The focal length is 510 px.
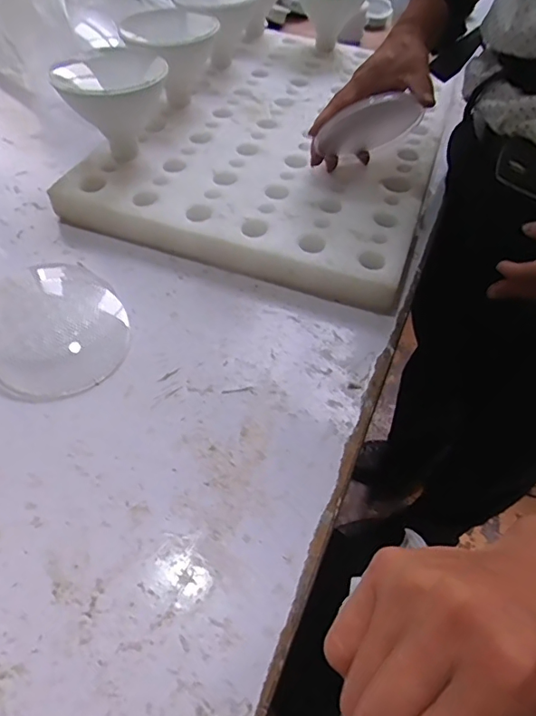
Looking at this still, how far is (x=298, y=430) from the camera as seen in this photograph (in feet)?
1.30

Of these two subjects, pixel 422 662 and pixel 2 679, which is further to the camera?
pixel 2 679

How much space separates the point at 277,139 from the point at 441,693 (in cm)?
59.3

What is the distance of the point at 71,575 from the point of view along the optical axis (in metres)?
0.32

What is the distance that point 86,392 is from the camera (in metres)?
0.40

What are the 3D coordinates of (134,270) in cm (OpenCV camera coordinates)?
(-13.1, -8.6, 49.5)

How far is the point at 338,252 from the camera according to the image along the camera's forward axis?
18.92 inches

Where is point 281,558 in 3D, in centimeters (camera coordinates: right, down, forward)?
(0.9, 13.1, 33.1)

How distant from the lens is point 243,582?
32.2 cm

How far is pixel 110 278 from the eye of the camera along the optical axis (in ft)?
1.57

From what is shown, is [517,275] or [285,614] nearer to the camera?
[285,614]

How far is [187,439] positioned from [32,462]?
0.11 metres

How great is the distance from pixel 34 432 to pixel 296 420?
7.82 inches

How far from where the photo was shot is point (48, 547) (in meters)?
0.33

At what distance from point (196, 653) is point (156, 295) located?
0.989 feet

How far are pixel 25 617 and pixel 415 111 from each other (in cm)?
52.9

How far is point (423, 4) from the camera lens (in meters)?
0.53

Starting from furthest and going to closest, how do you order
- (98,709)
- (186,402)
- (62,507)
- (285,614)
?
1. (186,402)
2. (62,507)
3. (285,614)
4. (98,709)

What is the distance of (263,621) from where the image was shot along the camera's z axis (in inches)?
12.13

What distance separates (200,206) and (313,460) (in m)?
0.29

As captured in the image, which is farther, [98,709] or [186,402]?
[186,402]

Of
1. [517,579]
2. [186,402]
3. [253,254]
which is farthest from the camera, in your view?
[253,254]

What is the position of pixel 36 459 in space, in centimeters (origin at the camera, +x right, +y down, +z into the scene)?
(-16.7, 7.3, 36.5)
